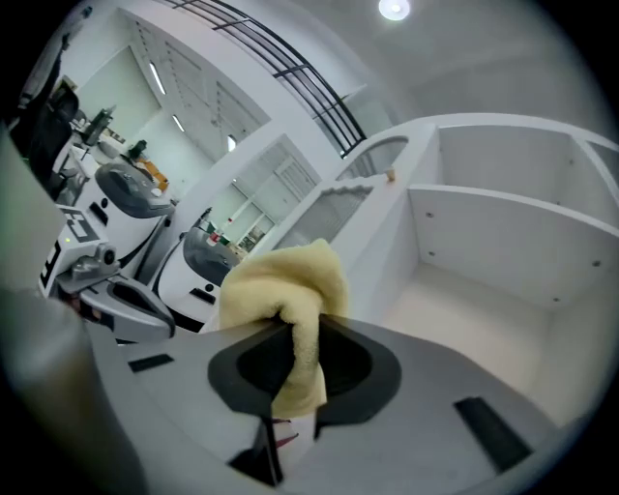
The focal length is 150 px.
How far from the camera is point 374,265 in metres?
0.22

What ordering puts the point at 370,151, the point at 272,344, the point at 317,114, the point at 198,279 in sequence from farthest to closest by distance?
1. the point at 317,114
2. the point at 198,279
3. the point at 370,151
4. the point at 272,344

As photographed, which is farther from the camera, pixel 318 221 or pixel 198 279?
pixel 198 279

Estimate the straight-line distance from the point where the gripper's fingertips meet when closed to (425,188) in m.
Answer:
0.26

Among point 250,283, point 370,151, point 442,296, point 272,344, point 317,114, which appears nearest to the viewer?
point 272,344

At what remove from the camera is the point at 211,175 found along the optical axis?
3.818 feet

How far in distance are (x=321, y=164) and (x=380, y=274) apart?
72.10 inches

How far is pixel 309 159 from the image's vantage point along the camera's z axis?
162.9 cm

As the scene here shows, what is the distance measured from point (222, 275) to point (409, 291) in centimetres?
89.3

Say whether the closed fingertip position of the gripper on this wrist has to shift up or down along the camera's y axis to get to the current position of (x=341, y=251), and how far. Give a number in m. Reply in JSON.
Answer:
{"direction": "up", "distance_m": 0.043}

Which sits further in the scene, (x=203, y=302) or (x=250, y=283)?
(x=203, y=302)

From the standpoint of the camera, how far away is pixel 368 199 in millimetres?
247

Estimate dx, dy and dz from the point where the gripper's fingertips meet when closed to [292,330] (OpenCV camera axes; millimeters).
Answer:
(-5, 3, -20)

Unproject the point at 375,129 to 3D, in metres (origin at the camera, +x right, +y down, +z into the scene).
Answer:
(1.442, -2.568, 2.567)

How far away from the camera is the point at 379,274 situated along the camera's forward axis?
0.23m

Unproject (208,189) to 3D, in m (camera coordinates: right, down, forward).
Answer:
(-0.978, -0.534, 1.177)

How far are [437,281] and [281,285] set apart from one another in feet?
1.32

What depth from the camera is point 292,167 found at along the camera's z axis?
2.20 m

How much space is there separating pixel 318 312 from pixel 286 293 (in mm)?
26

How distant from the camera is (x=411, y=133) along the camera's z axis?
31.1cm

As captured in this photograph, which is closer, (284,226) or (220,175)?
(284,226)

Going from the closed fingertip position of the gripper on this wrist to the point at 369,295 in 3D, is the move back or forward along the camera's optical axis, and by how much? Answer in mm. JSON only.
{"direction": "forward", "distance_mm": 131}

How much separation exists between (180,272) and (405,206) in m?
1.00

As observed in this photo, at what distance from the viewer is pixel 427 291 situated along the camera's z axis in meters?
0.30

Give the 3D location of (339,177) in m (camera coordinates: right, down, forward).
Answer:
(0.089, -0.204, 0.414)

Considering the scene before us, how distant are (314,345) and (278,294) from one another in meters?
0.04

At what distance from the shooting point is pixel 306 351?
0.278 ft
